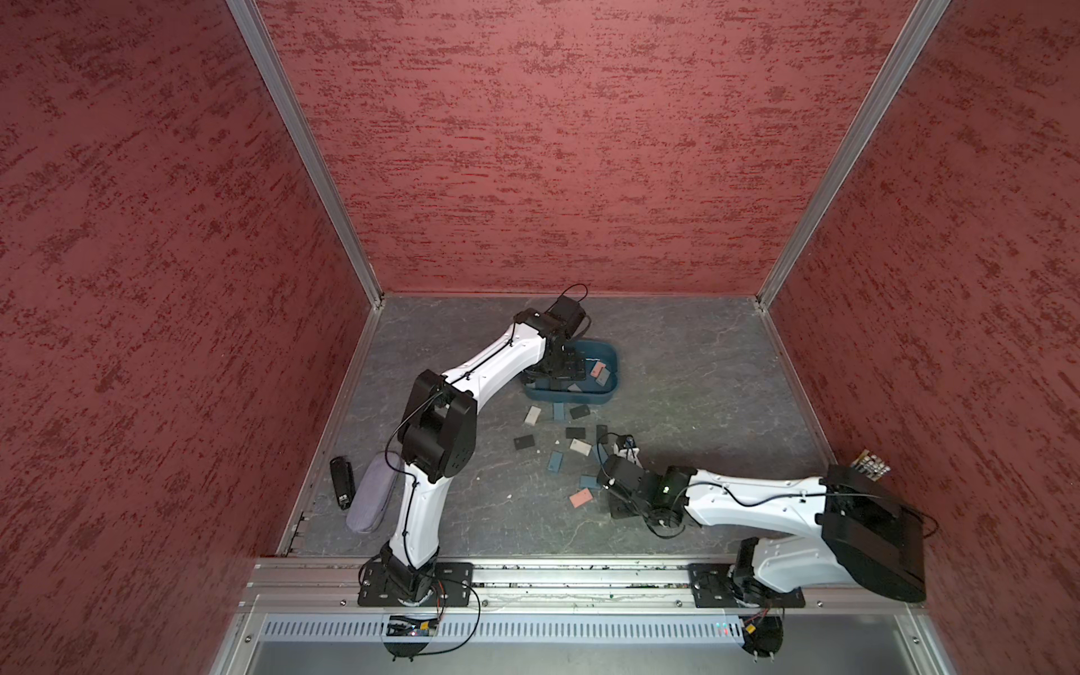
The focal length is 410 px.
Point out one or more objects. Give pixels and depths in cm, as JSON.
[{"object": "perforated cable tray", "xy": [653, 630], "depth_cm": 71.7}, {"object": "pink eraser", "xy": [582, 497], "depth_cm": 85.6}]
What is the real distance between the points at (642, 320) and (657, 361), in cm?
14.9
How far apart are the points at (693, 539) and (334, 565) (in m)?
0.70
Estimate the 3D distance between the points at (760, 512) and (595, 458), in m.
0.44
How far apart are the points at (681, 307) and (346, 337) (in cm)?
95.6
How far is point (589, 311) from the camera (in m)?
1.20
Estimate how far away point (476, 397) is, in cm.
54.4
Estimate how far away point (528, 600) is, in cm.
74.5
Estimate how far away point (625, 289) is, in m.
1.25
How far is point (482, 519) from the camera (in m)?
0.83
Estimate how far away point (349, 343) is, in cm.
113.2
